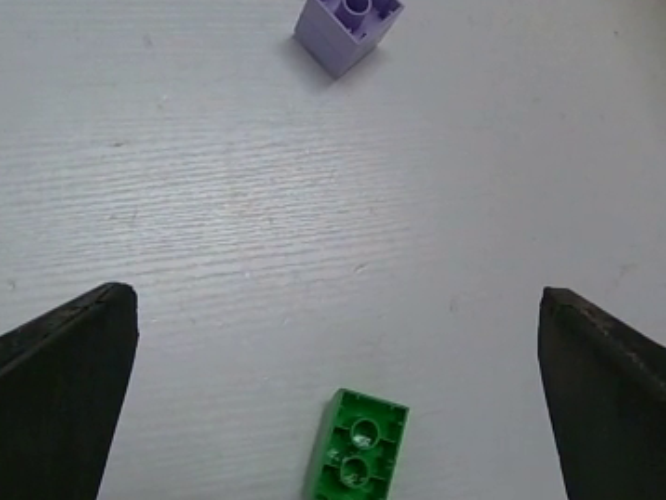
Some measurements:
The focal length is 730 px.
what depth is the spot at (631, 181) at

roughly 15.3in

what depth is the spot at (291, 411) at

roughly 12.8in

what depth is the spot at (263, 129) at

roughly 13.5in

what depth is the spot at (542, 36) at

roughly 15.4in

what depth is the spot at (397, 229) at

roughly 13.8in

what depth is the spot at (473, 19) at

roughly 15.0in

